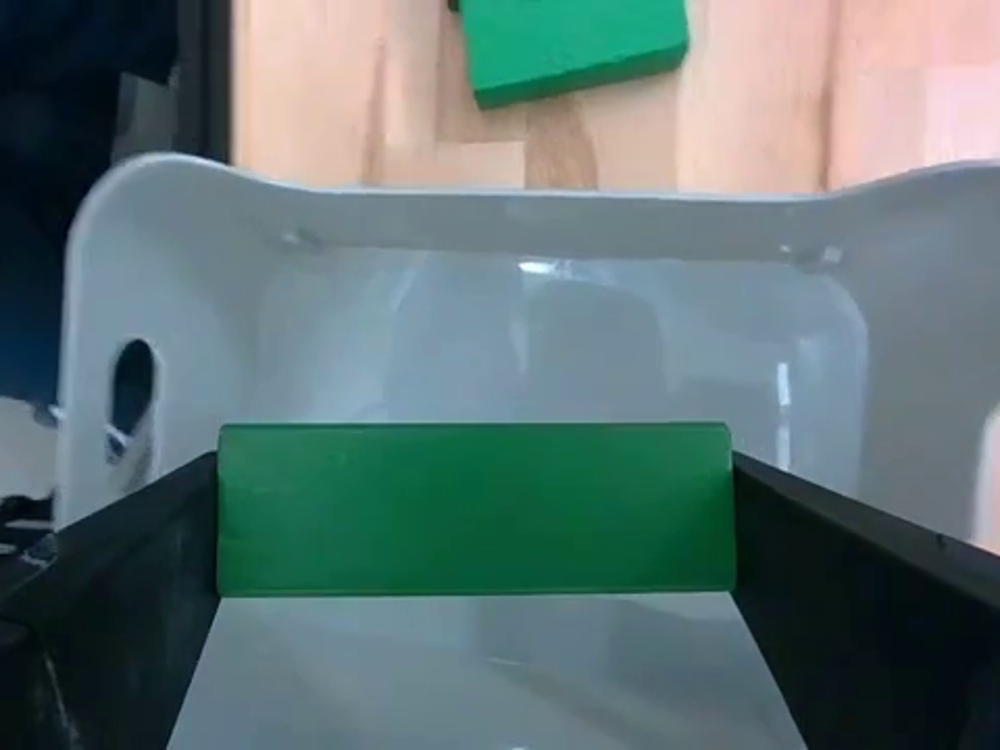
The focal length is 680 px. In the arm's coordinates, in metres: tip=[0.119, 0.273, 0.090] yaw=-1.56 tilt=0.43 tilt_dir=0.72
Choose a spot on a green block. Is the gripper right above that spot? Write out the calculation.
Green block: pixel (371, 509)
Where the gripper would land: (486, 485)
Gap right in the picture ≈ -0.013 m
Gap up in the picture ≈ -0.001 m
Picture right, in the arm's axes = (cos(yaw), sin(yaw)) = (cos(-1.56), sin(-1.56)) = (0.011, -1.000)
Picture up, in the arm's axes = (-sin(yaw), cos(yaw)) = (1.000, 0.011)
Move = gap right × picture right + gap up × picture up = -0.013 × (0.011, -1.000) + (-0.001) × (1.000, 0.011) = (-0.001, 0.013) m
Goal = tip + move = (0.119, 0.273) + (-0.001, 0.013) = (0.118, 0.286) m
Length of the move = √((-0.001)² + 0.013²) = 0.013 m
Lined up (within 0.02 m)? 0.013 < 0.02, so yes
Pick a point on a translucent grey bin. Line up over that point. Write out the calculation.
Translucent grey bin: pixel (834, 319)
Where the gripper would land: (486, 485)
Gap right in the picture ≈ 0.077 m
Gap up in the picture ≈ 0.029 m
Picture right, in the arm's axes = (cos(yaw), sin(yaw)) = (cos(-1.56), sin(-1.56)) = (0.011, -1.000)
Picture up, in the arm's axes = (-sin(yaw), cos(yaw)) = (1.000, 0.011)
Move = gap right × picture right + gap up × picture up = 0.077 × (0.011, -1.000) + 0.029 × (1.000, 0.011) = (0.030, -0.077) m
Goal = tip + move = (0.119, 0.273) + (0.030, -0.077) = (0.149, 0.196) m
Length of the move = √(0.030² + (-0.077)²) = 0.083 m
Lined up before the move (within 0.02 m)? 0.083 ≥ 0.02, so no
